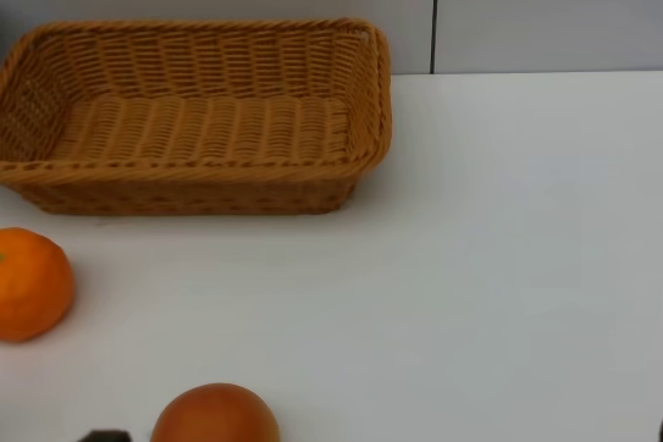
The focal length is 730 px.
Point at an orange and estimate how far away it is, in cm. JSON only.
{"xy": [27, 274], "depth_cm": 45.1}
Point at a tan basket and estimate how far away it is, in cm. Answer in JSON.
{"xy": [127, 116], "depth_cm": 61.7}
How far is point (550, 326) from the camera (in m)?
0.473
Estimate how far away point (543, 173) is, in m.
0.578
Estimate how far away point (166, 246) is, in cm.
53.5
